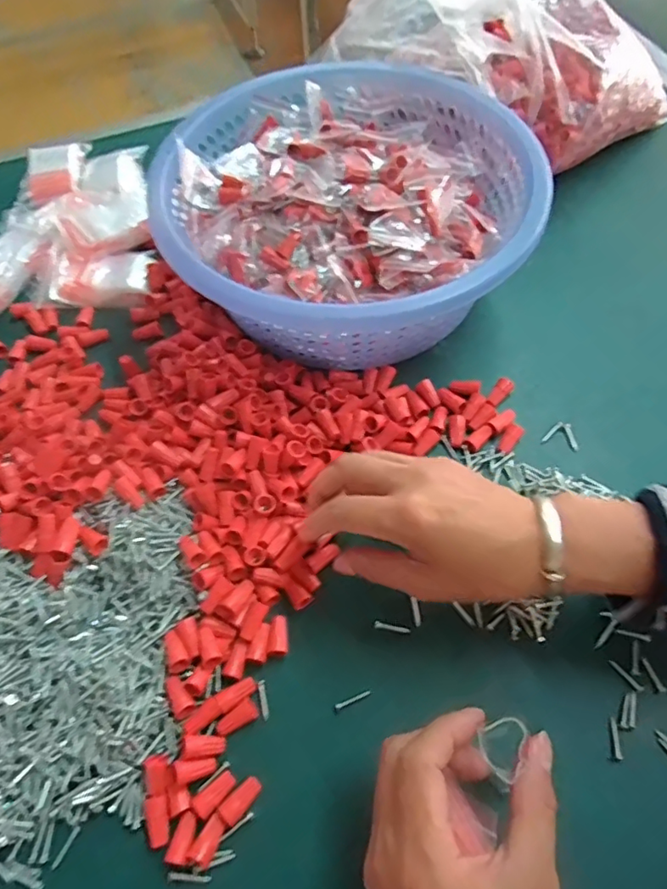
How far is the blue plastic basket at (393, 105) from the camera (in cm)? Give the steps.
Opposite edges: (147, 209), (552, 209)
Physical size ≈ 31.8 cm
Size in pixels = 552 - 147 = 405 px
Focal length ≈ 550 px
Depth = focal length × physical size / size in pixels = 550 × 31.8 / 405 = 43.2 cm
